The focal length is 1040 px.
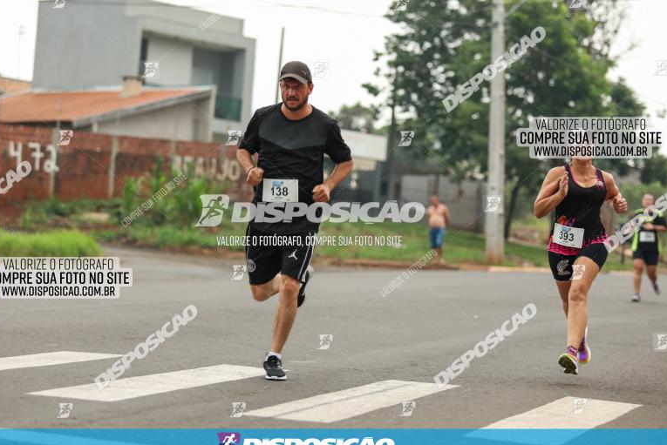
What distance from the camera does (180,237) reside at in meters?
24.7

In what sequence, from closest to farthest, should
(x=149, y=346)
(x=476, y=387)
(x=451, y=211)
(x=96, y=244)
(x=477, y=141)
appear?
1. (x=476, y=387)
2. (x=149, y=346)
3. (x=96, y=244)
4. (x=477, y=141)
5. (x=451, y=211)

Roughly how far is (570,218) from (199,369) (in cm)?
328

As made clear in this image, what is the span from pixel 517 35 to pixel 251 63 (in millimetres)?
13757

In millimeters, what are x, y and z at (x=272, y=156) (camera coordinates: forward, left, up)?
(7740, 455, 494)

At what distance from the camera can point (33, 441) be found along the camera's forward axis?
16.4 feet

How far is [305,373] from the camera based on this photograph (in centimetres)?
796

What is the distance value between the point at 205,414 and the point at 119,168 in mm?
25836

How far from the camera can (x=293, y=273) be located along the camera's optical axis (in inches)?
299

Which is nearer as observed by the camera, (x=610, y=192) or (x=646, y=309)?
(x=610, y=192)

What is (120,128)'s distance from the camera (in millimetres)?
36267

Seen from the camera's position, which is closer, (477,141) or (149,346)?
(149,346)

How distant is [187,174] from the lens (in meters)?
28.5

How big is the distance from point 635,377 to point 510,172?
102 ft

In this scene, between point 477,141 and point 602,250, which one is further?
point 477,141

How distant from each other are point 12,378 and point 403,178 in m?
41.1

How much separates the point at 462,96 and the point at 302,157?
95.2ft

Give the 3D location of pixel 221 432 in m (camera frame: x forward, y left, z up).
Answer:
(5.40, 0.59, -1.09)

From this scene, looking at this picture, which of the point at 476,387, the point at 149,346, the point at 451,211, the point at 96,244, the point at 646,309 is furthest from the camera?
the point at 451,211

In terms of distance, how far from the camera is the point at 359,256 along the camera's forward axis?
2660cm

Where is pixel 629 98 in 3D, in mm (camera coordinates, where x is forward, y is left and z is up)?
(38419, -10908, 4556)

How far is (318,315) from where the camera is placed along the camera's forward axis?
12829 millimetres

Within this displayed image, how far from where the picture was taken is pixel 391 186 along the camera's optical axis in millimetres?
44669
